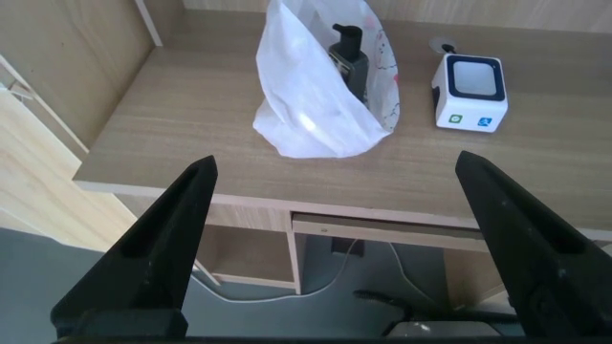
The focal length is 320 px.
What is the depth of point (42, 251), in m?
1.163
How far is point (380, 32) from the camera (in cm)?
52.6
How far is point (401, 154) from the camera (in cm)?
47.9
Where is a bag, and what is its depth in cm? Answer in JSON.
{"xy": [316, 122], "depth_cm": 43.2}
